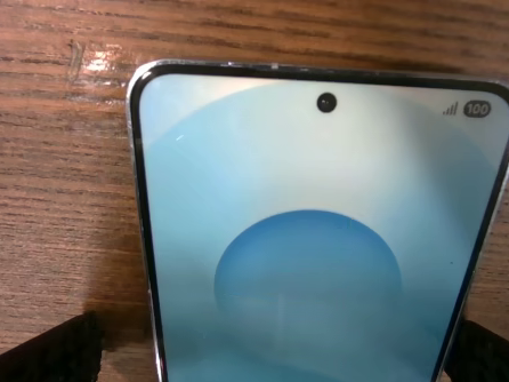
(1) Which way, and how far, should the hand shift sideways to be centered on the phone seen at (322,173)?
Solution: right 9 millimetres
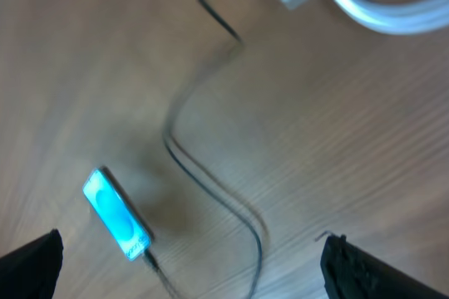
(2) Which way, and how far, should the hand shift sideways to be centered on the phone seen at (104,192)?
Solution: left 142 millimetres
